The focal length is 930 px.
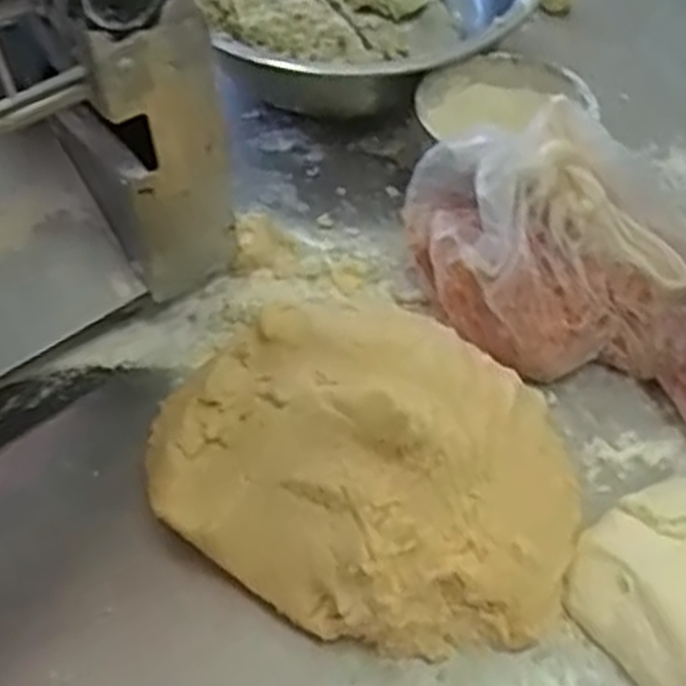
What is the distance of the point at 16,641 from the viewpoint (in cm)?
60.6

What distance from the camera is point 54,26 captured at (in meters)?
0.576

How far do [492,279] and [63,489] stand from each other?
34.8cm

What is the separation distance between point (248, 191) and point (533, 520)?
1.343ft

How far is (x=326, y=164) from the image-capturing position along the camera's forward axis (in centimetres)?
87.8

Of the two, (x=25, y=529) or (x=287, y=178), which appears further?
(x=287, y=178)

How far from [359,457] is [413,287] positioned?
21.6 centimetres

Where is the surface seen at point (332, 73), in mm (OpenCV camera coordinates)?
(-9, -238, 814)

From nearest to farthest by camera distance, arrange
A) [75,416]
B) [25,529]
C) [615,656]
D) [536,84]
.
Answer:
1. [615,656]
2. [25,529]
3. [75,416]
4. [536,84]

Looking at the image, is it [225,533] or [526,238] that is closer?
[225,533]

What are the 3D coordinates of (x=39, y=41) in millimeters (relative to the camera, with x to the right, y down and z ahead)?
(-189, -188, 577)

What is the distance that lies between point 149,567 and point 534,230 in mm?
361

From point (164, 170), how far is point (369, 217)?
246mm

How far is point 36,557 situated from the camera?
0.638 meters

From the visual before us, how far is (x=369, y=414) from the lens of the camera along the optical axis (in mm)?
579

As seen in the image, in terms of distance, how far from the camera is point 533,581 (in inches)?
22.95

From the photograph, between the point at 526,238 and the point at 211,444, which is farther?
the point at 526,238

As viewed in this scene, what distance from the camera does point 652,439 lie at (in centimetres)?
70.4

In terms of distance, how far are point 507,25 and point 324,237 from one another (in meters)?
0.253

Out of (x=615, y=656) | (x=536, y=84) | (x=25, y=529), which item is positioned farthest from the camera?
(x=536, y=84)

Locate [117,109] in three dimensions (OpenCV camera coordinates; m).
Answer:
(-0.142, -0.147, 0.582)

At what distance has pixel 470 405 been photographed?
62.7cm

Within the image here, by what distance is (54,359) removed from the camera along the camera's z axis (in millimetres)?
733
